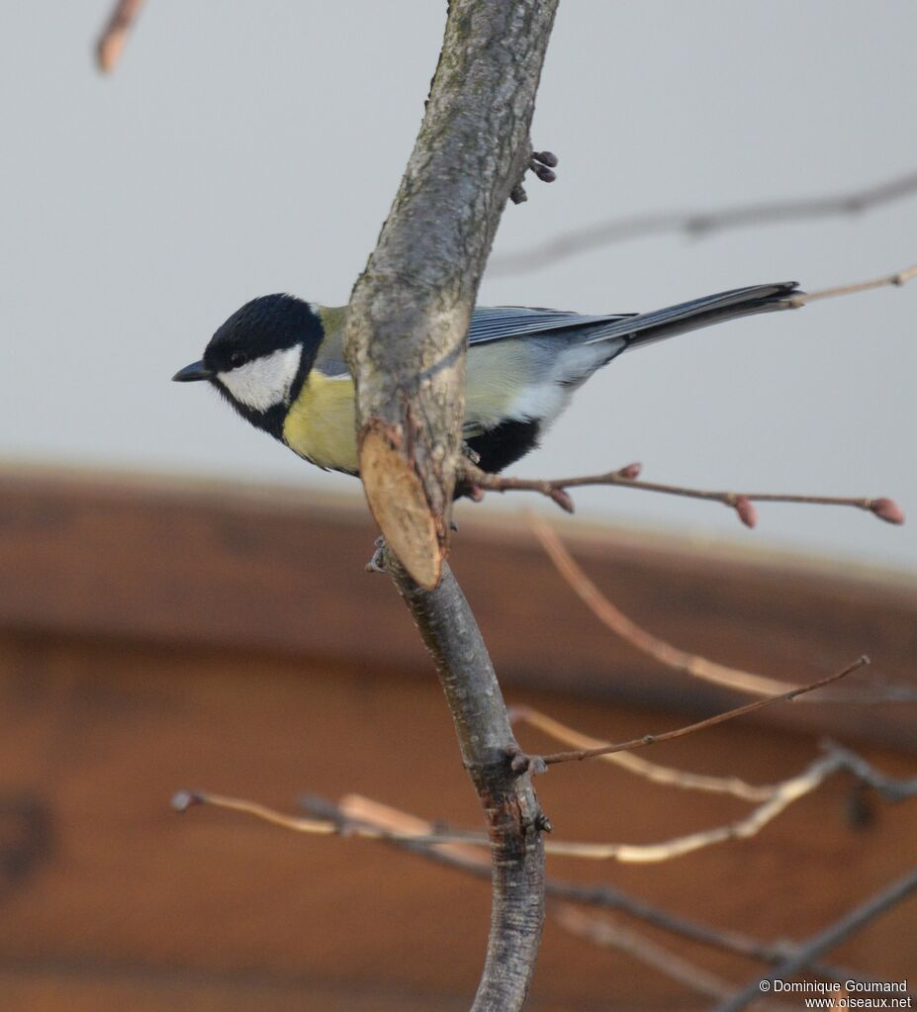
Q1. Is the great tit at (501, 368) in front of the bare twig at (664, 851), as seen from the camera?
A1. no

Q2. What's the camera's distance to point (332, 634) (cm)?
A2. Around 55.5 centimetres.

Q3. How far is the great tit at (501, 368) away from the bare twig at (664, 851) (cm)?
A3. Around 16.8 centimetres, point to point.

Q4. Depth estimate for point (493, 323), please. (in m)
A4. Estimated at 0.548 metres.

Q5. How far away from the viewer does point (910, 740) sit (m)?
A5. I'd say 0.567 metres.

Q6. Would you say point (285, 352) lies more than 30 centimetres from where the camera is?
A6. yes

